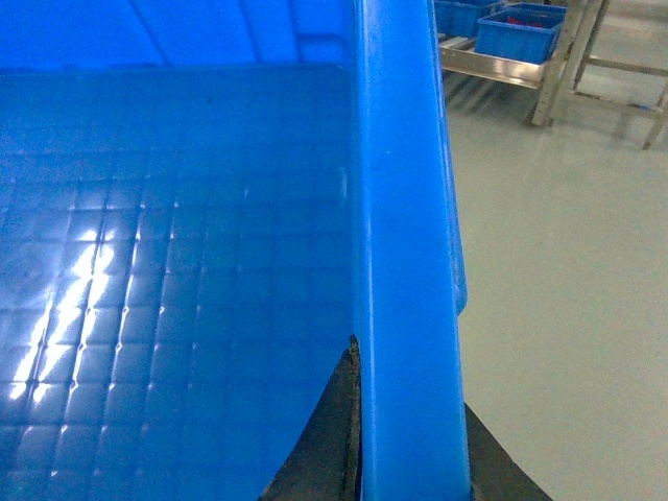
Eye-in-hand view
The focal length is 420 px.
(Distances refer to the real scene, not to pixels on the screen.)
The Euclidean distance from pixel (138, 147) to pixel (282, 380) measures 18.0 cm.
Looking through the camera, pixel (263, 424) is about 21.2 cm away.
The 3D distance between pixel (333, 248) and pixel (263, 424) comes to 10.2 cm.
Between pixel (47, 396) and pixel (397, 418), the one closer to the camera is pixel (397, 418).
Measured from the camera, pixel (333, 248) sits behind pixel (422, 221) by 16.9 cm.
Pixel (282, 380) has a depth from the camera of 21.9 cm.
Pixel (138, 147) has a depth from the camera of 27.3 cm.
